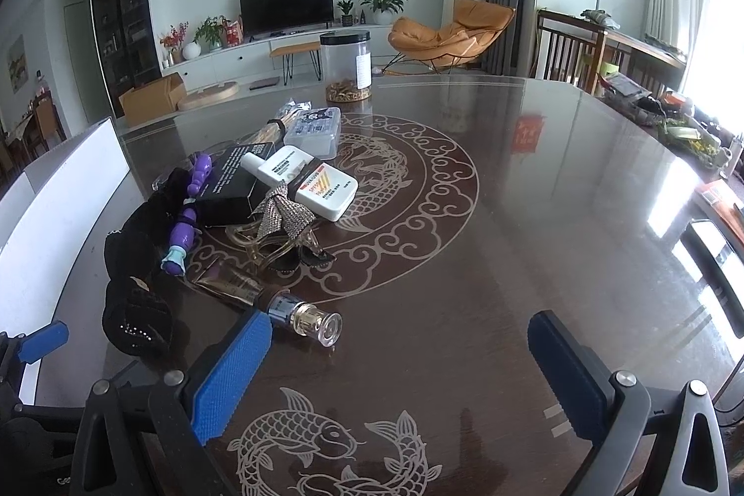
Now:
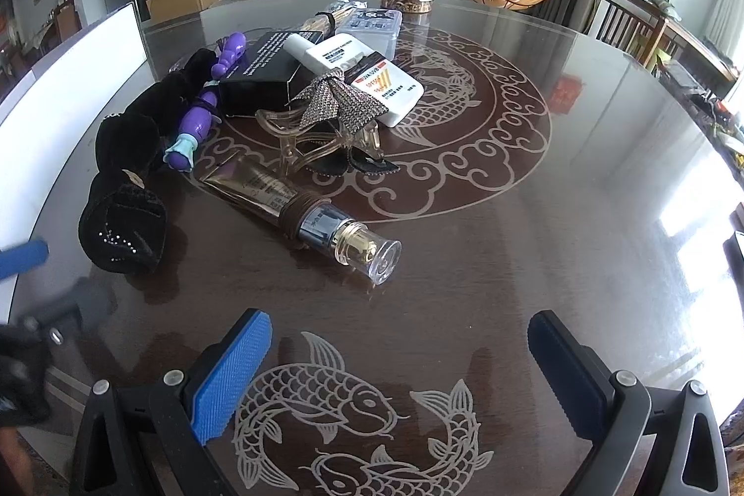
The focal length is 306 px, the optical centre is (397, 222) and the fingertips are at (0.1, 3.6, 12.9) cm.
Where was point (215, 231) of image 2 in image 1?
[209, 322]
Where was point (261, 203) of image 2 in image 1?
[240, 297]
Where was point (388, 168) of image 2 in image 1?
[329, 259]
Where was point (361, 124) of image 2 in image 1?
[298, 231]
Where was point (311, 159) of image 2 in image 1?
[273, 259]
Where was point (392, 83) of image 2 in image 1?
[330, 184]
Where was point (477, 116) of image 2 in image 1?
[408, 195]
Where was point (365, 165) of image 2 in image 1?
[311, 259]
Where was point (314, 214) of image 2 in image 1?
[276, 301]
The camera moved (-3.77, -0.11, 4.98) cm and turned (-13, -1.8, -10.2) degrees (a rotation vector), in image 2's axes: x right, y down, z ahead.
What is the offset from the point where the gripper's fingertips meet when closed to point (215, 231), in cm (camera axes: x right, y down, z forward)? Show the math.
Match in image 1: (209, 322)
Lens distortion: too large to triangulate
Depth by eye: about 16.3 cm
Right of the camera: about -11.1 cm
Down from the camera: about 0.5 cm
Offset = (right, down, depth) - fingertips = (-11.1, 0.5, 16.3) - (0.1, 3.6, 12.9) = (-11.2, -3.1, 3.4) cm
Between the fingers? no
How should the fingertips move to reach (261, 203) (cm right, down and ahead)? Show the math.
Match in image 1: (240, 297)
Lens distortion: too large to triangulate
Depth by eye: about 16.5 cm
Right of the camera: about -7.9 cm
Down from the camera: about -1.1 cm
Offset = (right, down, depth) - fingertips = (-7.9, -1.1, 16.5) - (0.1, 3.6, 12.9) = (-8.0, -4.7, 3.6) cm
Between the fingers? no
